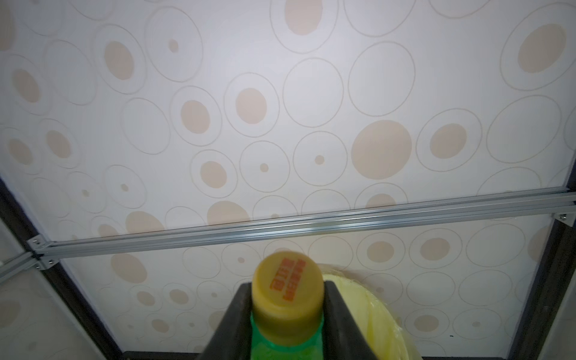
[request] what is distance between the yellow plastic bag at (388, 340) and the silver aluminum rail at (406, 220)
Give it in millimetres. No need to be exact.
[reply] 206 mm
